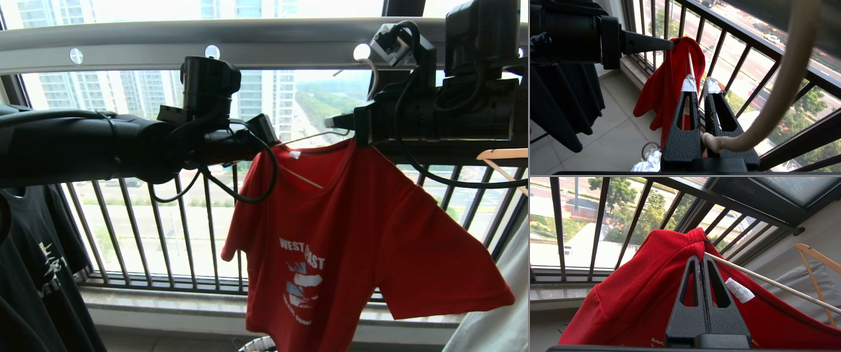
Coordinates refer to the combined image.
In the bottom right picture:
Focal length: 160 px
> What's the depth of the surface at (710,265) in this frame? Roughly is fine.
13 cm
